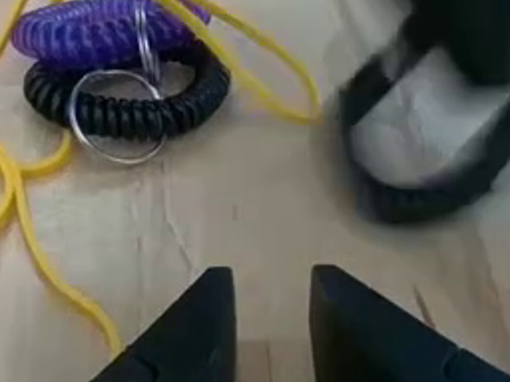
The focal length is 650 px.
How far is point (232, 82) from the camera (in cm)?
18.9
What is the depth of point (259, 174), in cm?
16.1
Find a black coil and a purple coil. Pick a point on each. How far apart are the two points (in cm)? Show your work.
Black coil: at (122, 118), depth: about 15.8 cm
Purple coil: at (74, 34), depth: about 15.9 cm
Difference in the image plane: about 2.4 cm
Depth difference = 15.9 - 15.8 = 0.1 cm
Distance = sqrt(difference in the image plane^2 + depth difference^2) = sqrt(2.4^2 + 0.1^2) = 2.4 cm
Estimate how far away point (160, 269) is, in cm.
13.5
